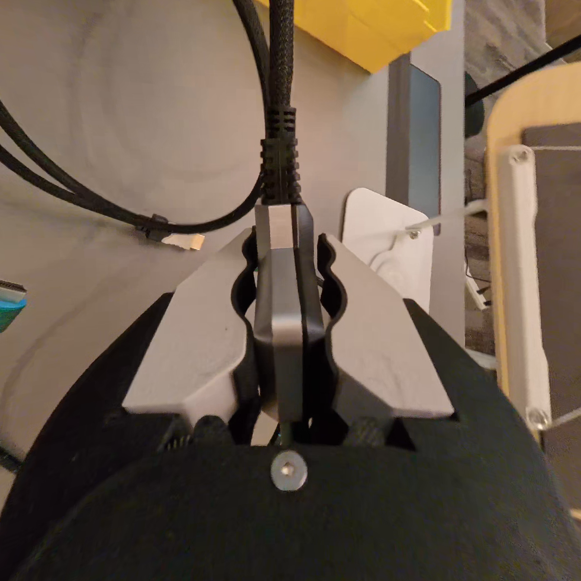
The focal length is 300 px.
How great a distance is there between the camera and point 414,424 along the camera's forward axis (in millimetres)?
64

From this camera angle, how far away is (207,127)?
0.906ft

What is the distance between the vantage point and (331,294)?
10.4cm

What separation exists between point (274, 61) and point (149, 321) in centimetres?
9.0

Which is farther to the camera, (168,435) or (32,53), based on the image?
(32,53)

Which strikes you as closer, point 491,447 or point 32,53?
point 491,447

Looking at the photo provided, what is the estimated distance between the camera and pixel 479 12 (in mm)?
1783

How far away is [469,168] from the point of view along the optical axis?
5.623ft

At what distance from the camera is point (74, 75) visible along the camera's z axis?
22.2 cm

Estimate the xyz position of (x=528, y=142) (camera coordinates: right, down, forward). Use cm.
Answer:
(18.6, -11.8, 22.7)

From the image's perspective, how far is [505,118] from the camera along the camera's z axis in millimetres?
234

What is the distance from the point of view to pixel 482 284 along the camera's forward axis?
1.764 metres

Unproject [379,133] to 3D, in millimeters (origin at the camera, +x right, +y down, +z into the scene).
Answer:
(120, -216, 391)

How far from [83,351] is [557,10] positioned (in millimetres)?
3698

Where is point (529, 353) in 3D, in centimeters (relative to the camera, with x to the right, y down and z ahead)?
(16.9, 4.2, 21.9)

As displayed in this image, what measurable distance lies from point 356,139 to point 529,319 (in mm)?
278

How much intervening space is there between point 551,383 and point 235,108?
0.361 m

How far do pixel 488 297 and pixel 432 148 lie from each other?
1648 mm

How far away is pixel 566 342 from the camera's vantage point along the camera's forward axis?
0.228 m

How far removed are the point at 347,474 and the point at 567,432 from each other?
0.272 meters
